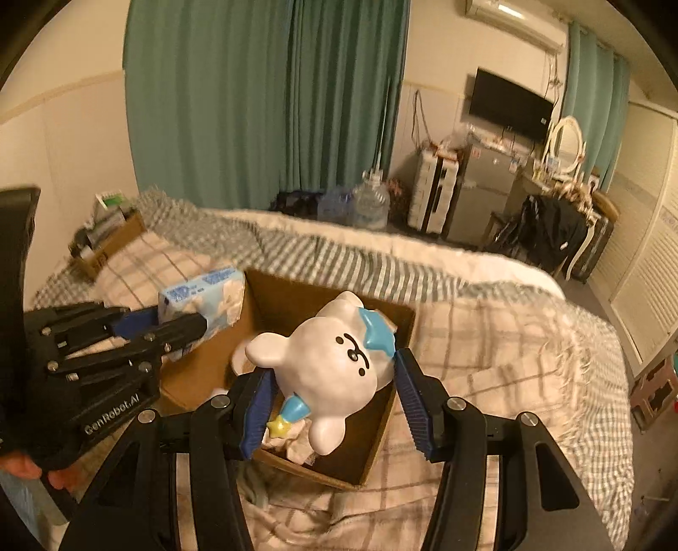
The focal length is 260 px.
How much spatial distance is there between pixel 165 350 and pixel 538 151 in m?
2.498

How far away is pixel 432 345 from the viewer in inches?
12.54

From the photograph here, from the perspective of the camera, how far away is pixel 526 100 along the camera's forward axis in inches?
49.35

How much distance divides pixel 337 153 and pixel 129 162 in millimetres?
1772

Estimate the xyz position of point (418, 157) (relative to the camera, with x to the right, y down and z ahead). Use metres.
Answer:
(0.657, -1.037, 1.888)

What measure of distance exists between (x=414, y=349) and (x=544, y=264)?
1.167m

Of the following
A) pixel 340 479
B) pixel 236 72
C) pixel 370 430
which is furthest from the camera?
pixel 236 72

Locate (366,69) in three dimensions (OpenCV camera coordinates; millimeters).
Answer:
(226, -1721, 1559)

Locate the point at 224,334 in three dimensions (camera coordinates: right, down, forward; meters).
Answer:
(-0.139, 0.061, 0.295)

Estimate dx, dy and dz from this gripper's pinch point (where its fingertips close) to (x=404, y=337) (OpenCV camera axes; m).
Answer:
(0.066, 0.017, 0.125)

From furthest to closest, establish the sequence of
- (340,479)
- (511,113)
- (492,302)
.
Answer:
(511,113)
(492,302)
(340,479)

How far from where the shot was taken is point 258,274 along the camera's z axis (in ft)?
1.003

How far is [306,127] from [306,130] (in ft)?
0.092

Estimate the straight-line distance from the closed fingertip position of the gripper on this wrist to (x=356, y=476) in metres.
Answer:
0.192

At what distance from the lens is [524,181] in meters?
1.543

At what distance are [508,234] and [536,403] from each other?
1.152 m

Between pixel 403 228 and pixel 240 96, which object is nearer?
pixel 240 96

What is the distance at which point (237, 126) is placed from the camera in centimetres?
128.3

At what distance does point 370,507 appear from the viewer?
0.185 meters

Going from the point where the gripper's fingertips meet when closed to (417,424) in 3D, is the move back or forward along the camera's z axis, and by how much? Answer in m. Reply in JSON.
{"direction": "back", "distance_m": 0.052}

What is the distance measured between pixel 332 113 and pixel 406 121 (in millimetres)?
601

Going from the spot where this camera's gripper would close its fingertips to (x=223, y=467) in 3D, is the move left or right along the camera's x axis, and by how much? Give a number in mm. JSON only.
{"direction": "left", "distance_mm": 29}

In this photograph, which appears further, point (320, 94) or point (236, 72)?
point (320, 94)

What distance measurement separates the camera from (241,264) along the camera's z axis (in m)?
0.439

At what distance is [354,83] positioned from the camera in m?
1.611

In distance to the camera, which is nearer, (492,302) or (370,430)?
(370,430)

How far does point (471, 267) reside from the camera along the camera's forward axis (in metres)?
0.618
